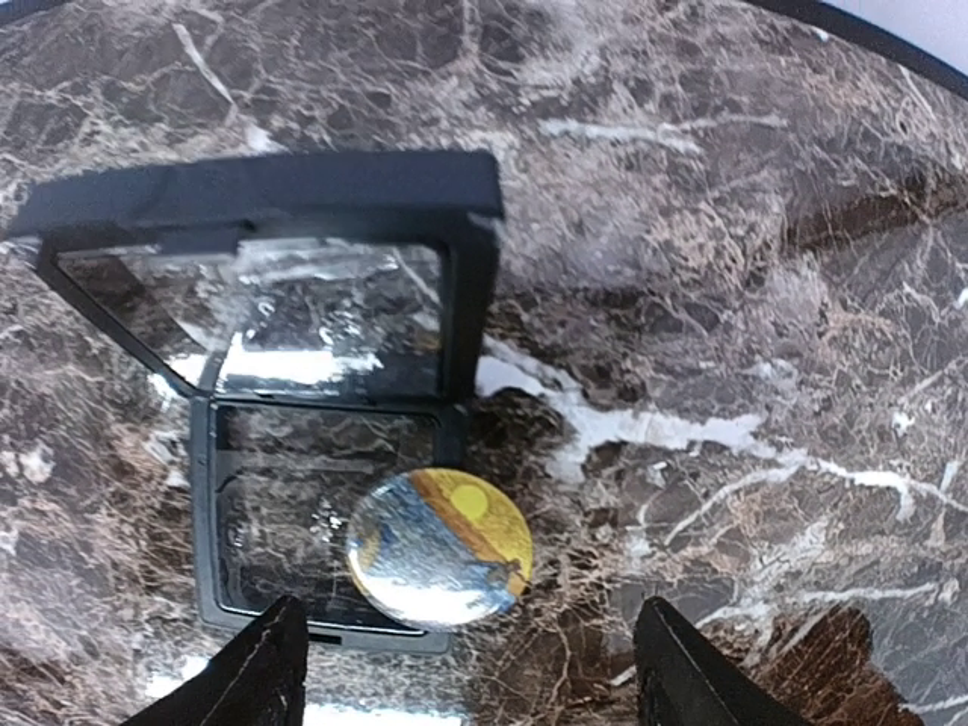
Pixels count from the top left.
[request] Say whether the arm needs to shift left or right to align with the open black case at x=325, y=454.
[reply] Left.
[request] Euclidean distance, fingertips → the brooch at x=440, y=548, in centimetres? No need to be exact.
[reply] Around 2 centimetres.
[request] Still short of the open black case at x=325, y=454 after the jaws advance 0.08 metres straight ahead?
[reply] No.
